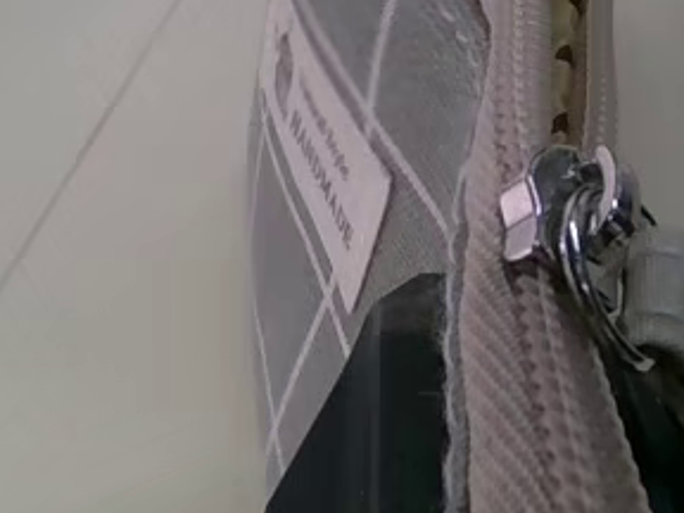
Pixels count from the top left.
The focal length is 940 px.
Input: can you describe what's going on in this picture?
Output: a gray fabric pouch with crossing white lines and a pale pinkish zipper is seen up close against a plain light surface. it has a light label that says handmade and a shiny metal zipper pull, and dark gripper parts reach in from the bottom.
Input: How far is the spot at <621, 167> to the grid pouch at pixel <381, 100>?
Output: 5.3cm
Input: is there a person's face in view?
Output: no, there's no face in view.
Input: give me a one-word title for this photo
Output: zipper
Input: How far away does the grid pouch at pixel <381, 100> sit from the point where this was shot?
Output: 11.8cm
